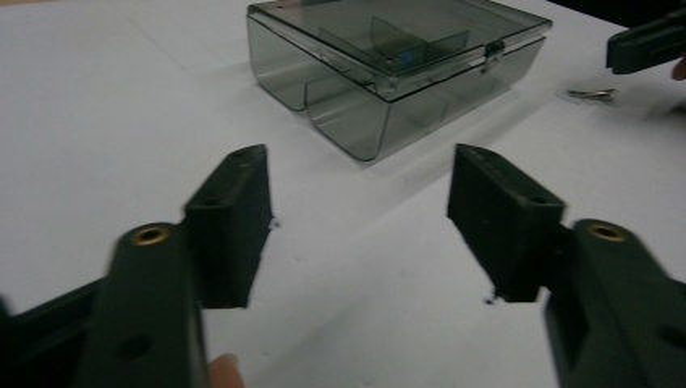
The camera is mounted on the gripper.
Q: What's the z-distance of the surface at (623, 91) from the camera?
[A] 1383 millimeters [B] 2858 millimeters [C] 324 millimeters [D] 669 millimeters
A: [C]
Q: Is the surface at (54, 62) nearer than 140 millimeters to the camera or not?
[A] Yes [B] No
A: [B]
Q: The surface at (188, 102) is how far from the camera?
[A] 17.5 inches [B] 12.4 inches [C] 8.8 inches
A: [C]
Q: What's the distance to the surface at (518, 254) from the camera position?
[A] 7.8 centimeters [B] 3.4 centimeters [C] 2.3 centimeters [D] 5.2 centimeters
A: [A]
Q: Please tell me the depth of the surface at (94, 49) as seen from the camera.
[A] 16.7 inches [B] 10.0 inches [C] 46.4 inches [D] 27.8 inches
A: [B]
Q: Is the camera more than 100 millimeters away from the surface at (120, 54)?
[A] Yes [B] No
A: [A]
